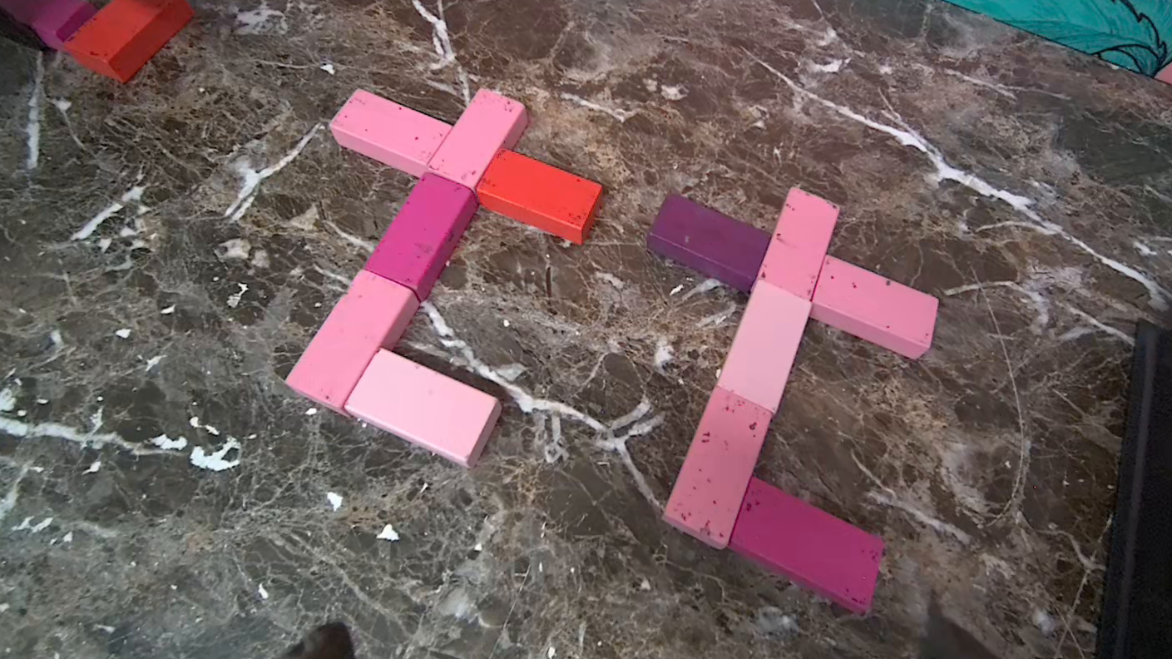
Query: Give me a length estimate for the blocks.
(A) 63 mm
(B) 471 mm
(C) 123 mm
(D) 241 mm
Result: (A) 63 mm
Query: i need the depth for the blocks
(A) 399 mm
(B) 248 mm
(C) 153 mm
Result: (B) 248 mm
